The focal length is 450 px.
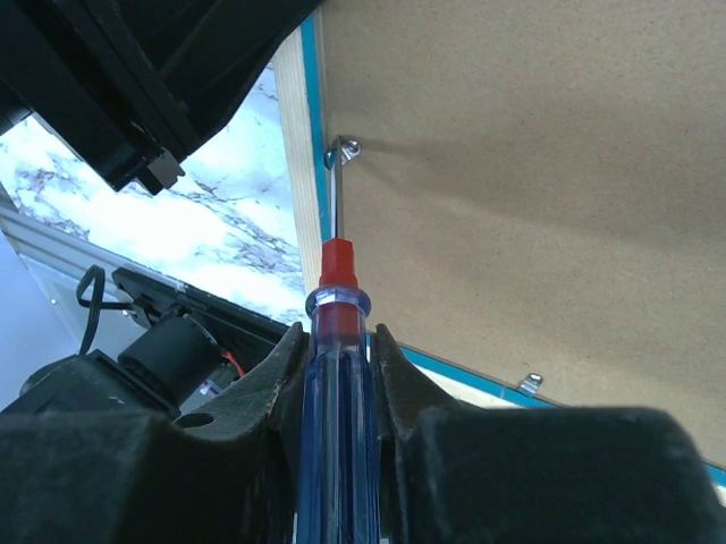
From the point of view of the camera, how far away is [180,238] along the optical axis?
0.323m

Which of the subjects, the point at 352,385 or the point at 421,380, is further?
the point at 352,385

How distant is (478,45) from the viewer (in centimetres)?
14.5

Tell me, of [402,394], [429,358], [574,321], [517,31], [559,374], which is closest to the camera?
[402,394]

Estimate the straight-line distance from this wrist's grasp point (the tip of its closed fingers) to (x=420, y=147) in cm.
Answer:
8.0

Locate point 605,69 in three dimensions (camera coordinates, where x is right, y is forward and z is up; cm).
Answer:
(7.1, 13.1, 6.2)

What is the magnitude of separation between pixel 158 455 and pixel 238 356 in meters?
0.354

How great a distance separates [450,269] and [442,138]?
62 mm

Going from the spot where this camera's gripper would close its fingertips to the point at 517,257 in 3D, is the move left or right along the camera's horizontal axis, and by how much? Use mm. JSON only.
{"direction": "right", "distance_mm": 69}

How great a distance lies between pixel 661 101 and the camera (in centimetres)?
12.9

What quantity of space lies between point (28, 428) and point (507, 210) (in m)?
0.167

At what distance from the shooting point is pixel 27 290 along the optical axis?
1.732 ft

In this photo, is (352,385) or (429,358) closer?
(352,385)

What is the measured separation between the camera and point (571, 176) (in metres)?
0.155

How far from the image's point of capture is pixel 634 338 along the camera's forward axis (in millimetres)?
181

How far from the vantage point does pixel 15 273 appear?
51.1 centimetres

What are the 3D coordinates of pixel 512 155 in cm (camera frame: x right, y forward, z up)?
(5.3, 16.1, 4.3)

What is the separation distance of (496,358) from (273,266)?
0.148m

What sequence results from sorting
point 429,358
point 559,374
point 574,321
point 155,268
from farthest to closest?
point 155,268 → point 429,358 → point 559,374 → point 574,321

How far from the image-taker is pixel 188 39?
0.386ft

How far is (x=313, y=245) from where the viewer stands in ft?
0.778

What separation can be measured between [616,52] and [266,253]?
21.3cm

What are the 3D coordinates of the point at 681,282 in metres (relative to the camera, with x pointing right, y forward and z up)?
(0.113, 0.158, -0.003)

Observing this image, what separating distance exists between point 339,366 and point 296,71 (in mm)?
117

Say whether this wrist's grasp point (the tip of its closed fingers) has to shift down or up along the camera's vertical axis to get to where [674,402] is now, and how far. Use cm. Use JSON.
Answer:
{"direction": "down", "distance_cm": 3.6}

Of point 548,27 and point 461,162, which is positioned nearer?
point 548,27

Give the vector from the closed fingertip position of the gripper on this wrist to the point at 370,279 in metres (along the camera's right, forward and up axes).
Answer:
(0.008, 0.089, 0.017)
